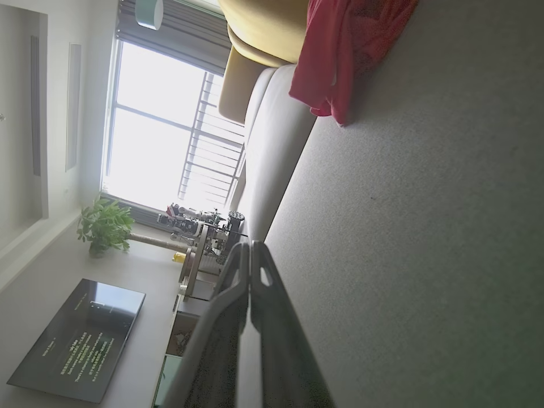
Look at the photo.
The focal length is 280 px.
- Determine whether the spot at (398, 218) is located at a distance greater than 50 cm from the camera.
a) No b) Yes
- a) No
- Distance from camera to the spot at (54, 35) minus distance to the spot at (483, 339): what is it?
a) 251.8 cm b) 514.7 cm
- a) 251.8 cm
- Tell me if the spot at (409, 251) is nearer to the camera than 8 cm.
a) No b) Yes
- a) No
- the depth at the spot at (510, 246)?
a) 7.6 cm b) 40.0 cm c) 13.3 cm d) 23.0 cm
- c) 13.3 cm
